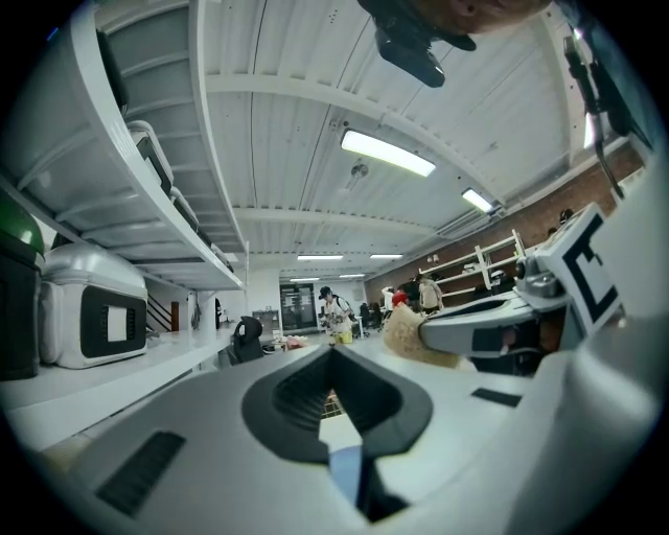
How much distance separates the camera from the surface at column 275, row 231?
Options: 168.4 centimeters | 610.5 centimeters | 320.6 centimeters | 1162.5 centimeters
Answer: 320.6 centimeters
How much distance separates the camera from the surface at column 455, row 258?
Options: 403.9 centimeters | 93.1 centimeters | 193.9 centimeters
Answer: 403.9 centimeters
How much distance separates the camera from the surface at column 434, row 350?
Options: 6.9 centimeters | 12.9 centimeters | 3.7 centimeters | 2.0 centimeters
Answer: 12.9 centimeters
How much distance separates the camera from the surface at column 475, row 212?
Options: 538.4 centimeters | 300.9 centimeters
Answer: 300.9 centimeters
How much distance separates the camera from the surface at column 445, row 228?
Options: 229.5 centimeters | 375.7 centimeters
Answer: 375.7 centimeters
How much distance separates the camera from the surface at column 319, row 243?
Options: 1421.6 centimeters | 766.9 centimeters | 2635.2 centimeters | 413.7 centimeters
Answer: 413.7 centimeters
